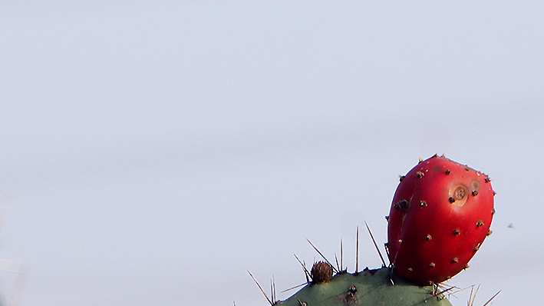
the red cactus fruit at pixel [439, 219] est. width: 0.05 metres
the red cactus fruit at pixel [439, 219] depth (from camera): 0.78 metres
